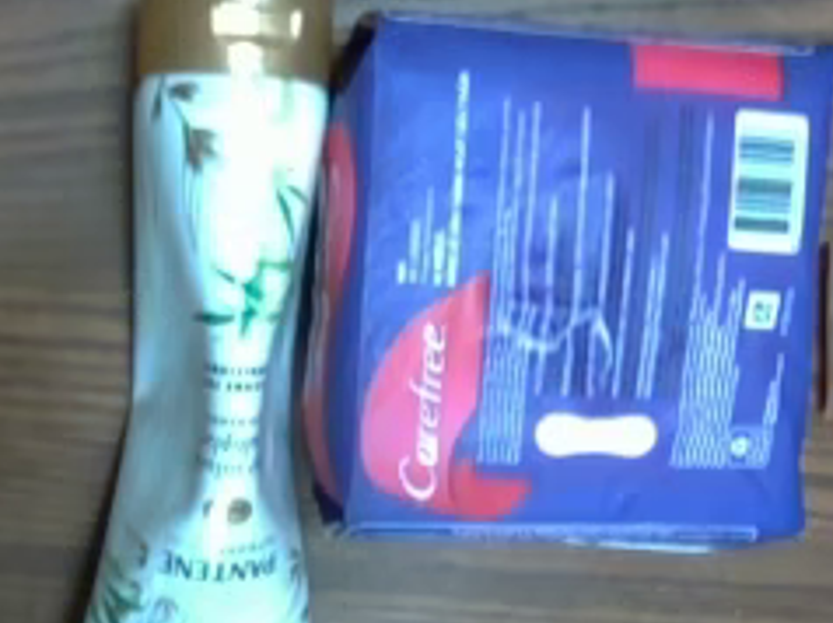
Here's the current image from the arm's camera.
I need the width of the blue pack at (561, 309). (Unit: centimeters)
12.1
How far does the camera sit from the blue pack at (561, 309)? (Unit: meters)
0.268
